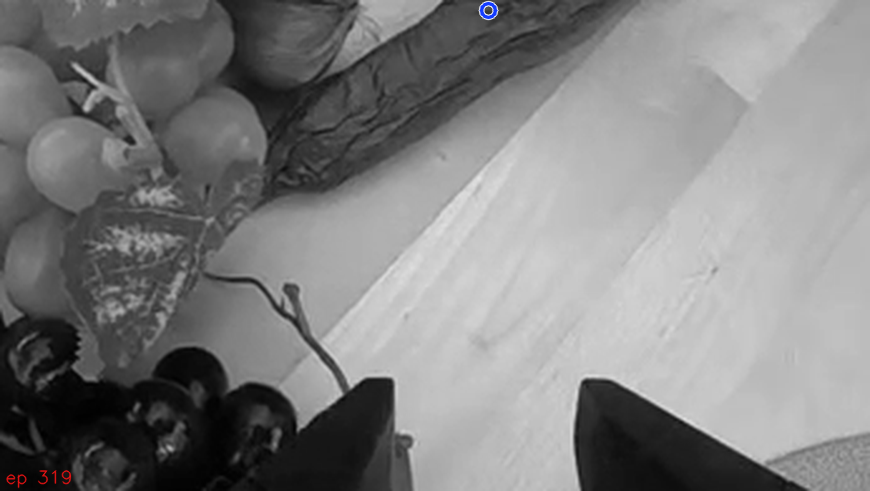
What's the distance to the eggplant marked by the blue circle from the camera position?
Measured from the camera, the eggplant marked by the blue circle is 23.0 centimeters away.
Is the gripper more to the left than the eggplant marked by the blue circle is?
yes
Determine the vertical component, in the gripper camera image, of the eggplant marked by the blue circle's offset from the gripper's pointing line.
The gripper-frame vertical offset from the gripper line to the eggplant marked by the blue circle comes out to 4.9 centimeters up.
